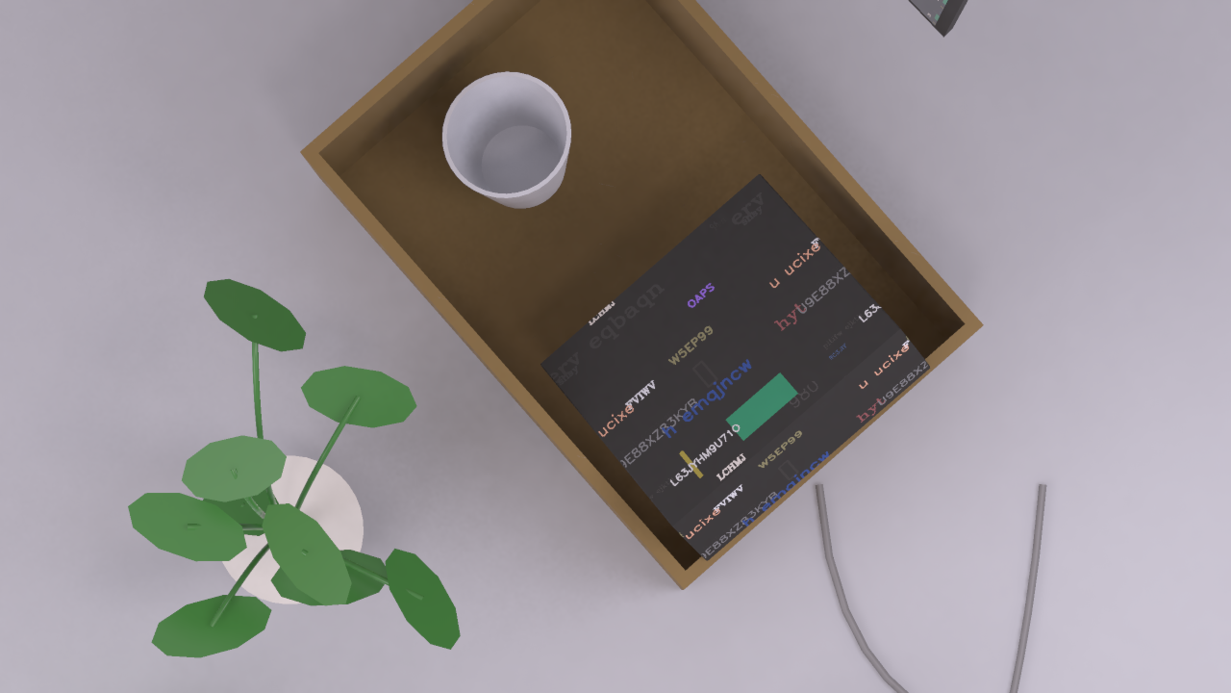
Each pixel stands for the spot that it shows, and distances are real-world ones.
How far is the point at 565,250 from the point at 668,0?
21.0cm

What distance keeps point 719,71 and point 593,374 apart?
0.243 metres

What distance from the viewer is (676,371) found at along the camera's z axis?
2720mm

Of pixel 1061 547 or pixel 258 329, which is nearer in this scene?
pixel 258 329

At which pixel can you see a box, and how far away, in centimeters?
(734, 367), 270.4 centimeters

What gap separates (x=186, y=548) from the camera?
2.600 metres

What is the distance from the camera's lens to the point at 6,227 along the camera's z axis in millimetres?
2903

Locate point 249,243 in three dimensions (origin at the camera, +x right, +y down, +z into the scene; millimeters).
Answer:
(-254, -72, 2902)

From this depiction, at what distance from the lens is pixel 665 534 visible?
288.5cm

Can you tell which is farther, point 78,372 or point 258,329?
point 78,372

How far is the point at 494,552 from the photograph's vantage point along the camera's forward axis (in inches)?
113.69

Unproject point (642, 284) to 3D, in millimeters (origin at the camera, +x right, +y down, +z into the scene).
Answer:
(18, -41, 2761)

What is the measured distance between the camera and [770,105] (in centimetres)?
273.7

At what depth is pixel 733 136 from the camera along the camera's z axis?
290.1 cm

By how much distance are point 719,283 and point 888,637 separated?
30.7 cm

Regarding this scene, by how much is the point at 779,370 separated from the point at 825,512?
222 mm

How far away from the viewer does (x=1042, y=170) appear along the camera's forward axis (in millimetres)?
2902

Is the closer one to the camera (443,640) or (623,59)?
(443,640)
